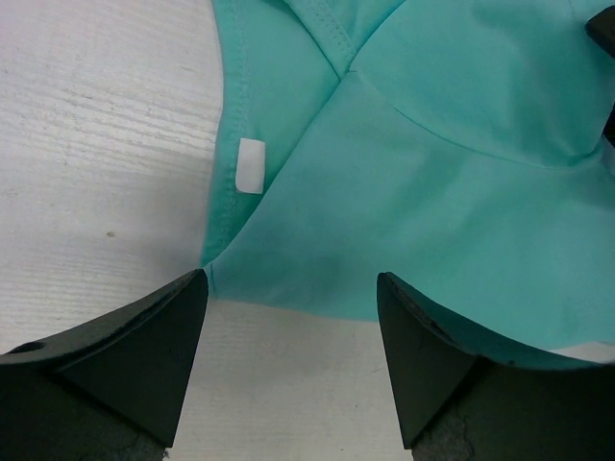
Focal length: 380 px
If you had to point to where the teal cloth at <430, 130> is, would you point left or right of centre? Answer: Right.
Measuring x from the photo's centre, increasing to the left, is the teal cloth at <430, 130>'s horizontal error positive or negative? Answer: Negative.
